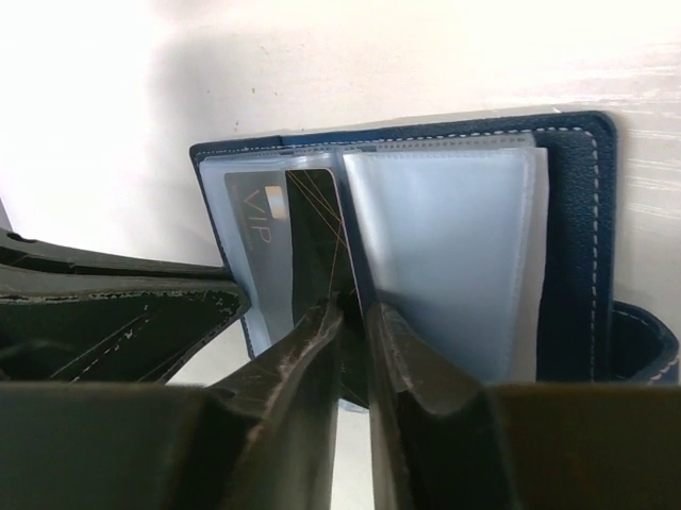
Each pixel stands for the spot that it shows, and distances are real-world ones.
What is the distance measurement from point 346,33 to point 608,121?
7.4 cm

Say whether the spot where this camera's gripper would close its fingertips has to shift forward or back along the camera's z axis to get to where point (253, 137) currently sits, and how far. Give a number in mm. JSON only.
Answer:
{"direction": "forward", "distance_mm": 22}

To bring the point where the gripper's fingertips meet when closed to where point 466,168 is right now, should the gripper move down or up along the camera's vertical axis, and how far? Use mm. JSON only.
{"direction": "up", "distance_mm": 38}

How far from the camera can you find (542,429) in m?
0.031

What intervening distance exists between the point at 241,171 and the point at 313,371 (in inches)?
3.88

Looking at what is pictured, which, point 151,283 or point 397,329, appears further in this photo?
point 151,283

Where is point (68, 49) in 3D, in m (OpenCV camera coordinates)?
(-0.149, -0.113, 0.257)

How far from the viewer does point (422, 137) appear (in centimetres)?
11.8

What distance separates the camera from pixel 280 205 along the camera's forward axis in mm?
158

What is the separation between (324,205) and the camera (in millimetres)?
144

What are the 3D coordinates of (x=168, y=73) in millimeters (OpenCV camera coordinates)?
(-72, -76, 195)

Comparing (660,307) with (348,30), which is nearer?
(660,307)

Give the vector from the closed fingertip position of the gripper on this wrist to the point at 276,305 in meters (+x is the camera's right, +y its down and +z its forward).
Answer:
(-0.030, 0.002, 0.033)

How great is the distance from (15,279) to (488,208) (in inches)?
5.59

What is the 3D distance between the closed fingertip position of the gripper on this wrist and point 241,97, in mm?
88

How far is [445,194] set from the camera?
0.114 m

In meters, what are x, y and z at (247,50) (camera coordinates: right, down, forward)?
(-0.031, -0.070, 0.157)

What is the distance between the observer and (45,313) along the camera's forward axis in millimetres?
148

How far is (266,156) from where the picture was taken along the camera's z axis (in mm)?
156

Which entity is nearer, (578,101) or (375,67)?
(578,101)

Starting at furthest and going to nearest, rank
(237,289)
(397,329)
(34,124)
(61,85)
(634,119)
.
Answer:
(34,124) → (61,85) → (237,289) → (397,329) → (634,119)

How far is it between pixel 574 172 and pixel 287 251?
0.327ft

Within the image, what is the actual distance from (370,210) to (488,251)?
1.45 inches

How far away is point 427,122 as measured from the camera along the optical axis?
0.119 metres

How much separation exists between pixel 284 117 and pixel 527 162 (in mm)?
88

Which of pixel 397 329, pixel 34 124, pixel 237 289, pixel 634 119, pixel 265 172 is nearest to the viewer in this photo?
pixel 634 119

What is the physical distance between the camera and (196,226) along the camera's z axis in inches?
8.90
